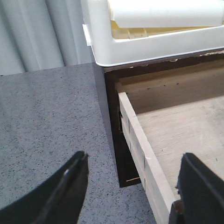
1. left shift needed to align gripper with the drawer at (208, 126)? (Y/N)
N
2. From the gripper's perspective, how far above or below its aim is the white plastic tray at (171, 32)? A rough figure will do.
5 cm up
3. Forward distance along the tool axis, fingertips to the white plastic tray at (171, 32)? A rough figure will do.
18 cm
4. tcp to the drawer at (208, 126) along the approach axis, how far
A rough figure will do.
18 cm
